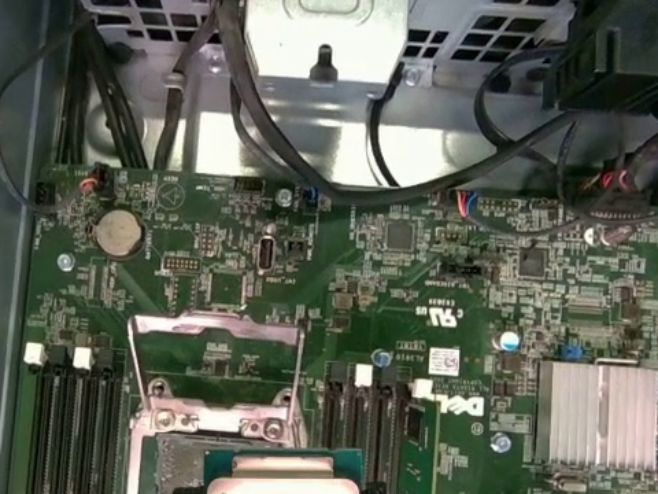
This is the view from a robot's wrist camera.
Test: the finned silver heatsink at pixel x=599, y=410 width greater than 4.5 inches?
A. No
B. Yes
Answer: A
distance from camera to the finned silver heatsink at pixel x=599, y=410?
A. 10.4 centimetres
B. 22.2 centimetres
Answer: B
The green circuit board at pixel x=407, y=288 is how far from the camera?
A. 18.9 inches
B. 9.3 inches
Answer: B
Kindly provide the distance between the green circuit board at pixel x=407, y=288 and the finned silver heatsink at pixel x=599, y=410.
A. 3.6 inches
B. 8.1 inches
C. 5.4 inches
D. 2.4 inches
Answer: A
